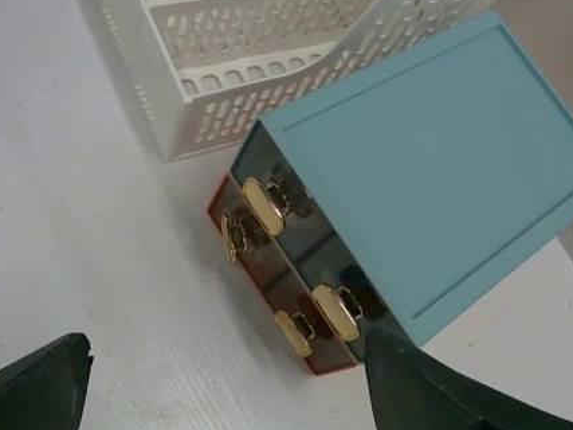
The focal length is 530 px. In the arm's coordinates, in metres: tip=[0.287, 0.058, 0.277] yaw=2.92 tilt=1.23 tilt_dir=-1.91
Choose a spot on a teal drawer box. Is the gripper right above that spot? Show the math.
Teal drawer box: at (444, 178)
Going straight down, the gripper lands at: (128, 417)
Error right in the image ~ 0.173 m
Error up in the image ~ 0.138 m
Image right, in the arm's axes = (cos(yaw), sin(yaw)) = (cos(2.92), sin(2.92)) = (-0.976, 0.220)
Image up, in the arm's axes = (-sin(yaw), cos(yaw)) = (-0.220, -0.976)
Move = error right * image right + error up * image up = 0.173 * (-0.976, 0.220) + 0.138 * (-0.220, -0.976) = (-0.199, -0.097) m
Target = tip + move = (0.287, 0.058) + (-0.199, -0.097) = (0.088, -0.039) m
Length of the move = sqrt((-0.199)**2 + (-0.097)**2) = 0.221 m
Lined up (within 0.02 m)? 0.221 >= 0.02, so no
